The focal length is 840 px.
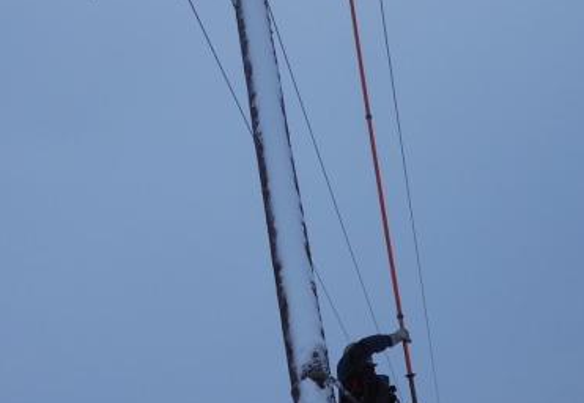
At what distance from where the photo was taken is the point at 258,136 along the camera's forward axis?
16.0ft

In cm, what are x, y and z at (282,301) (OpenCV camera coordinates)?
(-5, 54, 456)

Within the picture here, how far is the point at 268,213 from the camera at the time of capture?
472 centimetres

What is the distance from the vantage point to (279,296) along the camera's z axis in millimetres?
4573

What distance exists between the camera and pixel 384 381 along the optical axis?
15.7 ft

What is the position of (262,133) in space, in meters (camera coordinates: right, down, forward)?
(-0.17, -0.39, 4.88)

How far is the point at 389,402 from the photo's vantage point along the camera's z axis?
4.76 metres

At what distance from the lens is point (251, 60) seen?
5.05 metres

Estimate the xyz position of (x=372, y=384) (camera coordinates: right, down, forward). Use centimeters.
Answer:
(46, 105, 477)

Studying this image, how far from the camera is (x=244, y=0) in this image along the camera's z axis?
5.18 metres

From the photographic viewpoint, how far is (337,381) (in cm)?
449

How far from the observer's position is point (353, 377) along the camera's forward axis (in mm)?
4790

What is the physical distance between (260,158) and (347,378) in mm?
1347
